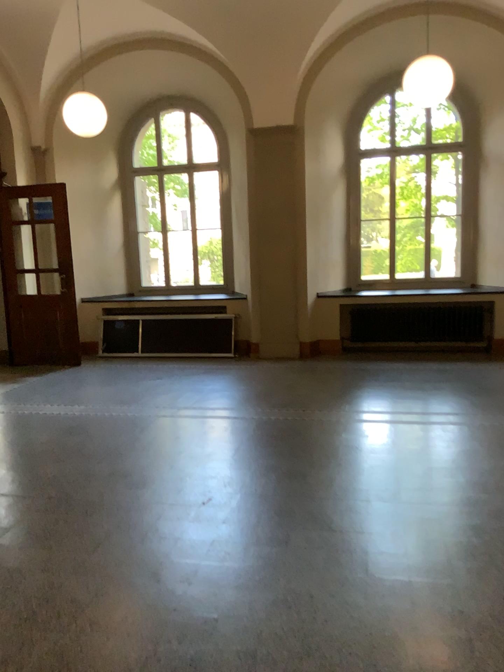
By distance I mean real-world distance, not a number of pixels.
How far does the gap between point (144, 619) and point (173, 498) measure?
3.89 feet

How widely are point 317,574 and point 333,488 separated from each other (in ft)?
3.24

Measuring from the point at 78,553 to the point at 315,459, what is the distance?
71.8 inches

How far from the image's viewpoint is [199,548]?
9.46 feet

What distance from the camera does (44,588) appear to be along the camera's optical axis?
2.58 metres

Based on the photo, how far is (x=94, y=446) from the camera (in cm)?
451

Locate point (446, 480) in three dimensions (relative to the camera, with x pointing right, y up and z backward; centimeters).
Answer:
(127, -99, -362)

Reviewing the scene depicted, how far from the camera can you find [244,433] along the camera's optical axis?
186 inches

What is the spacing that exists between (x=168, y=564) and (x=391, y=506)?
1.35 meters

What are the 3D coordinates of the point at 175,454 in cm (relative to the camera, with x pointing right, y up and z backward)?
(-58, -97, -428)

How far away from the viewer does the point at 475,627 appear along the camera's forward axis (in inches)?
87.0

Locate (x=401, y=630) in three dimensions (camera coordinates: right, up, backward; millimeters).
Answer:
(596, -1192, -2201)

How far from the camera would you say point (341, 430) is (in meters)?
4.68

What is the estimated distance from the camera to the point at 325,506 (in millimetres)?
3299

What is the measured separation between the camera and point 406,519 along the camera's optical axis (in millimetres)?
3107

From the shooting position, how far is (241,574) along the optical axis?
2627 millimetres
